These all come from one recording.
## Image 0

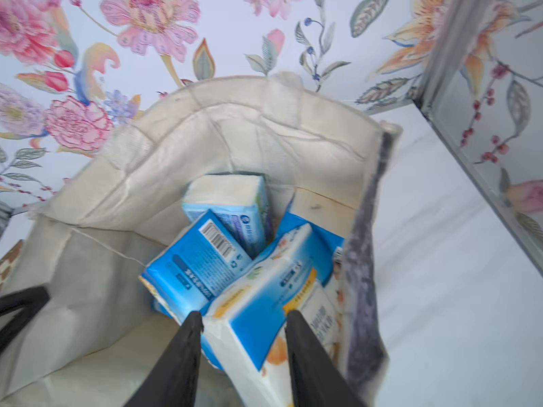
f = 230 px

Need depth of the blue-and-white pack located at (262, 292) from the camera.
roughly 7.3 inches
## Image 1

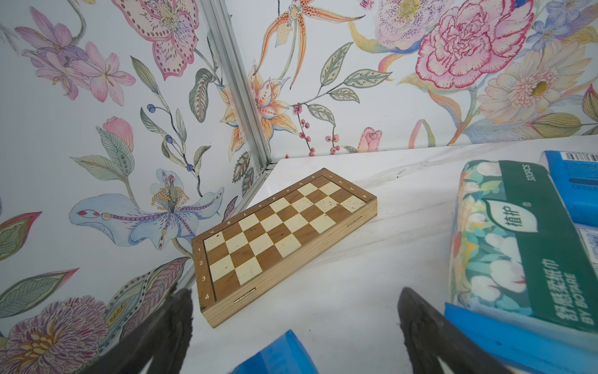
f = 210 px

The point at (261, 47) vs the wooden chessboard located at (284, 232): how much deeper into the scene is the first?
roughly 7.3 inches
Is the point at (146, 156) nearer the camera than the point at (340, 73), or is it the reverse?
the point at (146, 156)
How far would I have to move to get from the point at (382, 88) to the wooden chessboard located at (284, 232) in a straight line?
roughly 13.5 inches
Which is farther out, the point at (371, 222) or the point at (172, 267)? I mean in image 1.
the point at (172, 267)
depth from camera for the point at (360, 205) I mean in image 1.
roughly 10.7 inches
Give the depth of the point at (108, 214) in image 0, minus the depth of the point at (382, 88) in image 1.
-8.2 inches
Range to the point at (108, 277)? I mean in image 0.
roughly 9.6 inches
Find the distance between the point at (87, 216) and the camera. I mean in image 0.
roughly 7.9 inches
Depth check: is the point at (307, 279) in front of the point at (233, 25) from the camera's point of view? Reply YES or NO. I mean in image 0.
YES
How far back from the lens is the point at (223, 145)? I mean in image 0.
roughly 10.3 inches
